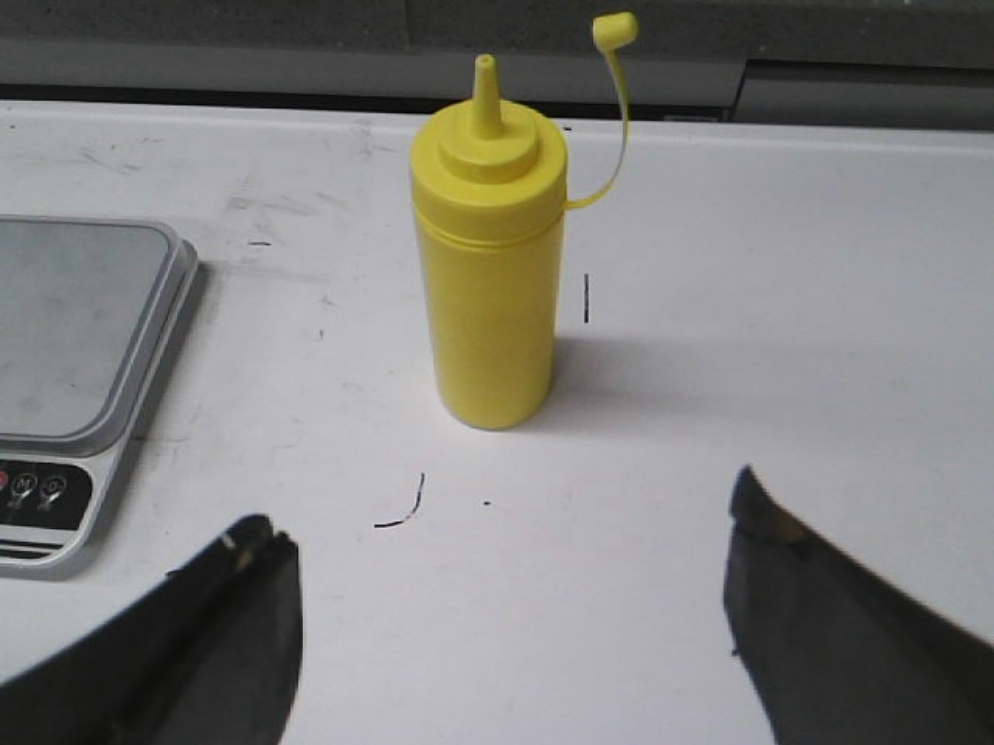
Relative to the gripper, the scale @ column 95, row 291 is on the left.
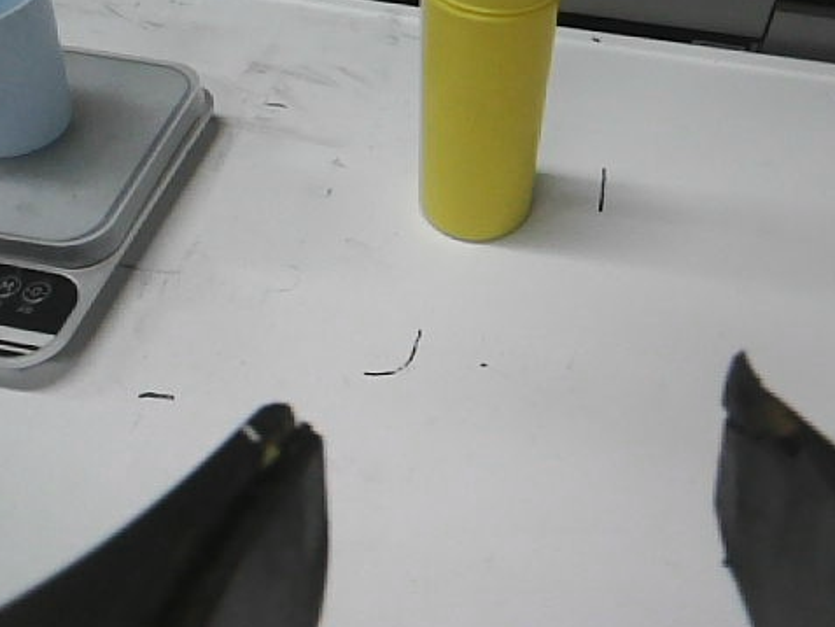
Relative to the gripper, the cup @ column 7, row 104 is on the left.
